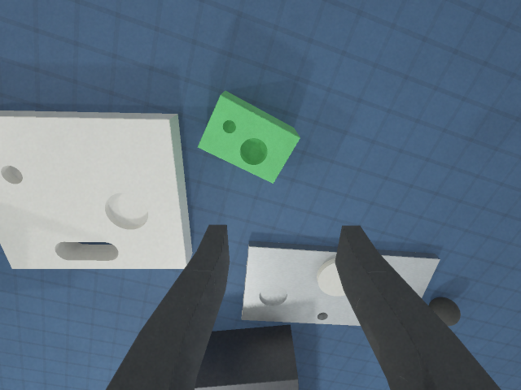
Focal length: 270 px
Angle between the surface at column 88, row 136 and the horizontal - 0°
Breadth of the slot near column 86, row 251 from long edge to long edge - 2.1 centimeters
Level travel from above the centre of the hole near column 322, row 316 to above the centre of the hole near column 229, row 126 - 24.8 centimeters
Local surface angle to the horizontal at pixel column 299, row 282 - 0°
